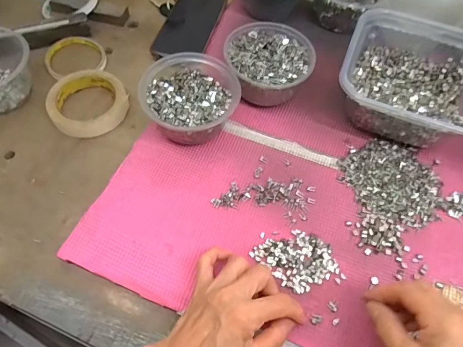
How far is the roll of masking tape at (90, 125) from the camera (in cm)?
48.4
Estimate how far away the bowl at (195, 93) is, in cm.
46.1
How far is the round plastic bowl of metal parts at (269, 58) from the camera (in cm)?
49.4
